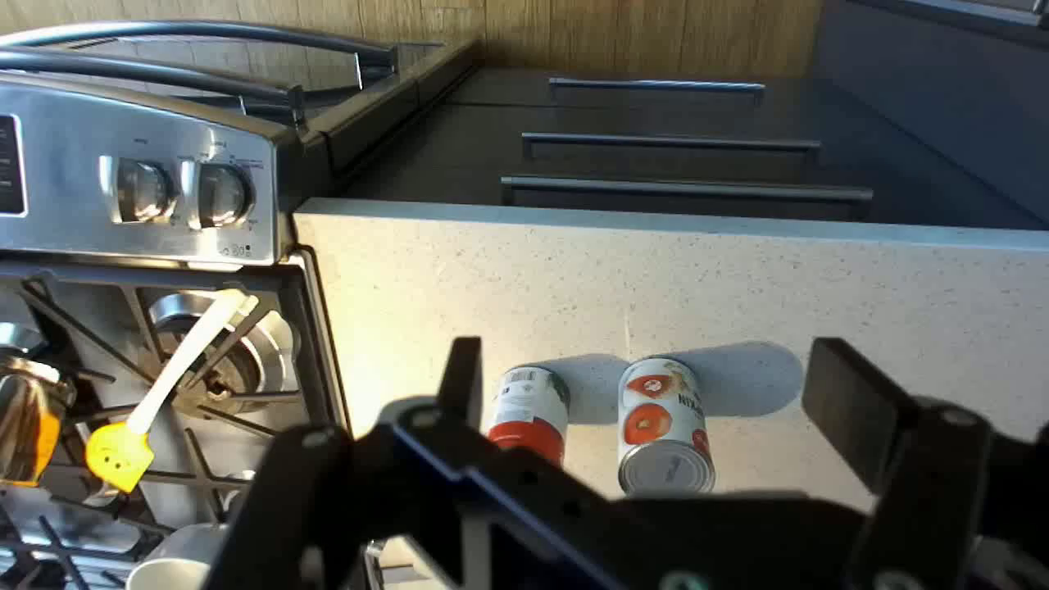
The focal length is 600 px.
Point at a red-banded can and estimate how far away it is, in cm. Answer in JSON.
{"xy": [529, 410], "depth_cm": 51.1}
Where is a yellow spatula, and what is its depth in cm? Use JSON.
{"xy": [119, 451], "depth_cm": 61.2}
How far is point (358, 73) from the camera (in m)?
0.881
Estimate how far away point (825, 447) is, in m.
0.571
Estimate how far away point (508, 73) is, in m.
1.159
